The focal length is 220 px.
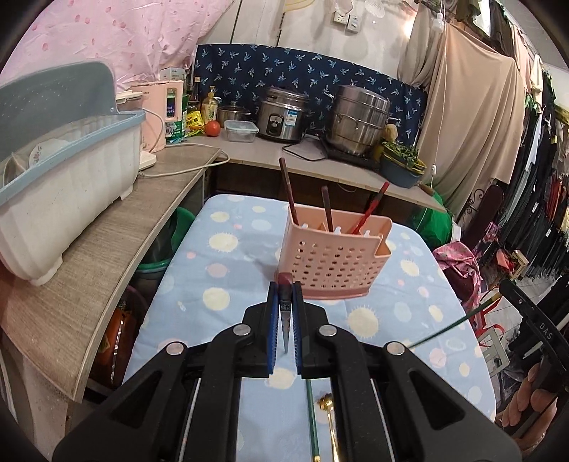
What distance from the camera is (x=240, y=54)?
3.036ft

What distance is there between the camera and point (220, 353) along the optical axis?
0.201 feet

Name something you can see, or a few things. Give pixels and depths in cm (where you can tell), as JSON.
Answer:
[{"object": "green chopstick", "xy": [313, 423]}, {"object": "basket", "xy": [334, 259], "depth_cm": 32.2}, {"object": "worktop", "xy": [228, 270], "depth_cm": 38.9}]

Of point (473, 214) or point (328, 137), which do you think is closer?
point (328, 137)

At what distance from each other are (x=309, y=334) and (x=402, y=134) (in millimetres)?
1396

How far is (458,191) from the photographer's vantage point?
3.838 feet

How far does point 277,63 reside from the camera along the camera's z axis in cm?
96.5

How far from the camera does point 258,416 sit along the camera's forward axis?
0.652 feet

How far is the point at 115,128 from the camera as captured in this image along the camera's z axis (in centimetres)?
24.9

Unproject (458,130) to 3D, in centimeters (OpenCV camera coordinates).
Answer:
(110.8, -63.6, 95.6)

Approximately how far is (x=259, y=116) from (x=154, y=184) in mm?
698

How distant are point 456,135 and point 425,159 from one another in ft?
0.99

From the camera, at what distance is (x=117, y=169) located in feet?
1.01

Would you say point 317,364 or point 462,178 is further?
point 462,178

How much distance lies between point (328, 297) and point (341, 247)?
11.8cm

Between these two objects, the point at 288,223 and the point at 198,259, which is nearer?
the point at 288,223

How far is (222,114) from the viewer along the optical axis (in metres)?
1.02

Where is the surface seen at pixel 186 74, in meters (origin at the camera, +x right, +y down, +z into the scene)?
(-0.596, -0.947, 0.979)
